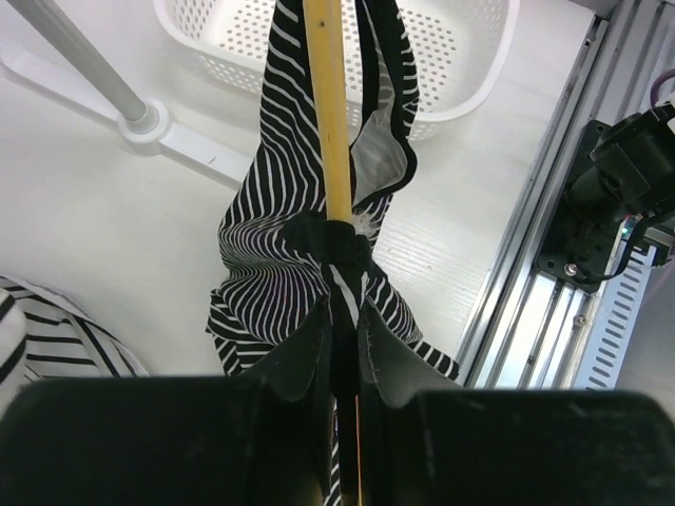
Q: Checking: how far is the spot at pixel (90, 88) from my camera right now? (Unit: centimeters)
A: 46.5 centimeters
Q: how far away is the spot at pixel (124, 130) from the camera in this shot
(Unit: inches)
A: 17.3 inches
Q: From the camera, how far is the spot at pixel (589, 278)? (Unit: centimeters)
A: 42.7 centimeters
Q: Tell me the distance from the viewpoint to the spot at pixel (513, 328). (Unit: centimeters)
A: 42.4 centimeters
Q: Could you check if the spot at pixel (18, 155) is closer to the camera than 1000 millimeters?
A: Yes
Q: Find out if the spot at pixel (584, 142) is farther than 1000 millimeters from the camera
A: No
